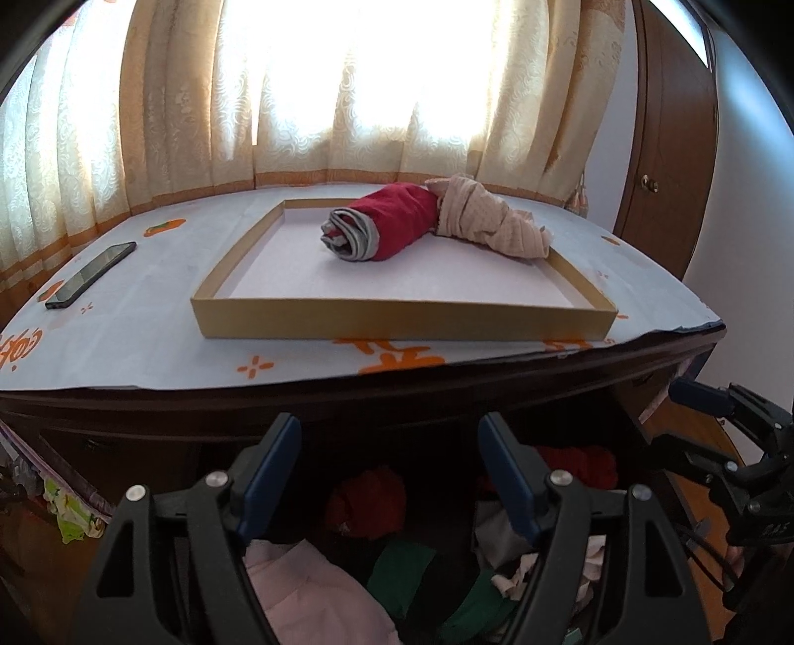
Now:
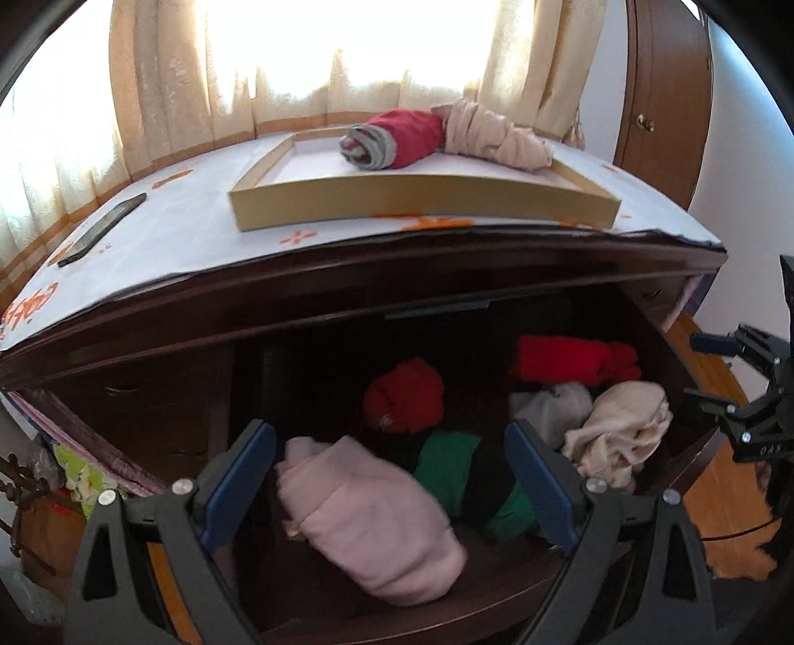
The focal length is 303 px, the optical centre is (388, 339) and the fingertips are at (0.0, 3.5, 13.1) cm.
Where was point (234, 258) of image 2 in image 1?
[191, 382]
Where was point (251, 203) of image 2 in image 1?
[213, 313]
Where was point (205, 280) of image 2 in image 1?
[165, 399]
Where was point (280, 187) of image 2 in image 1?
[240, 302]
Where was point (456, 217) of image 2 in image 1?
[428, 349]
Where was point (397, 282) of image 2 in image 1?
[356, 417]
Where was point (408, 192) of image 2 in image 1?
[377, 317]
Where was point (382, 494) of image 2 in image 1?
[331, 602]
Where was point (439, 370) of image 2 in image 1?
[404, 479]
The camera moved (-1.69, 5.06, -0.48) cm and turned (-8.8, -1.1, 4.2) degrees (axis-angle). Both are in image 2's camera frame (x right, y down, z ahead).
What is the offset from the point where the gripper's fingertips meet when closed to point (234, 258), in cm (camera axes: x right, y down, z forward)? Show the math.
Match in image 1: (191, 382)
Lens distortion: too large to triangulate
Depth by eye ≈ 14.1 cm
Right of the camera ≈ -8.1 cm
Down from the camera ≈ -4.2 cm
Offset = (right, down, depth) − fingertips = (-8.1, -4.2, 14.1) − (0.0, 3.5, 13.1) = (-8.1, -7.7, 1.0) cm
Would closing now pinch that exact spot? no
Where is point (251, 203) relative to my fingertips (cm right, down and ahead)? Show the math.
Match in image 1: (213, 313)
Lens distortion: too large to triangulate
Depth by eye ≈ 15.5 cm
Right of the camera ≈ -8.2 cm
Down from the camera ≈ -8.1 cm
Offset = (right, down, depth) − fingertips = (-8.2, -8.1, 15.5) − (0.0, 3.5, 13.1) = (-8.2, -11.6, 2.4) cm
Would closing now pinch that exact spot? no
